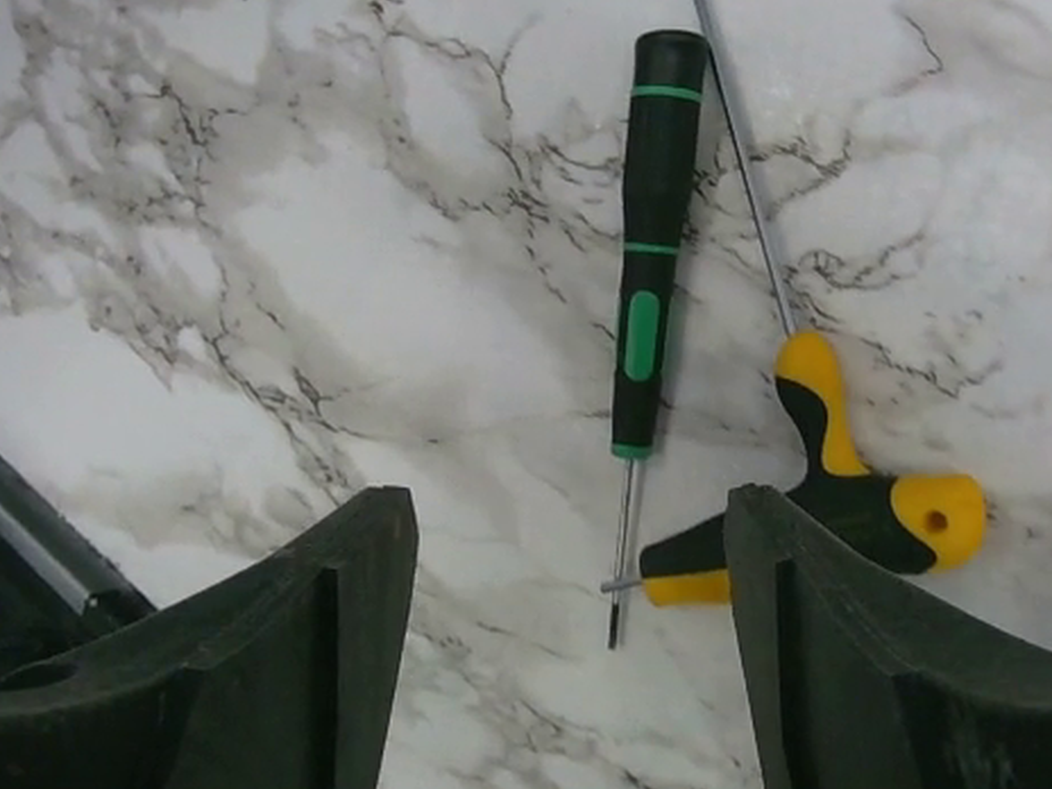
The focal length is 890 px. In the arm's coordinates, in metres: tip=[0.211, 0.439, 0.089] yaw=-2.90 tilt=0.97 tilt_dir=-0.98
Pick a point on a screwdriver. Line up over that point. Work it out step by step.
Screwdriver: at (663, 125)
Spot straight below the gripper: (716, 478)
Offset right in the image ≈ -0.005 m
Offset up in the image ≈ 0.081 m
Image right, in the arm's axes = (cos(yaw), sin(yaw)) = (cos(-2.90), sin(-2.90)) = (-0.971, -0.239)
Image up, in the arm's axes = (-sin(yaw), cos(yaw)) = (0.239, -0.971)
Move = offset right × image right + offset up × image up = -0.005 × (-0.971, -0.239) + 0.081 × (0.239, -0.971) = (0.024, -0.077) m
Goal = tip + move = (0.211, 0.439) + (0.024, -0.077) = (0.235, 0.362) m
Distance to move = √(0.024² + (-0.077)²) = 0.081 m
Lined up before the move (within 0.02 m)? 0.081 ≥ 0.02, so no
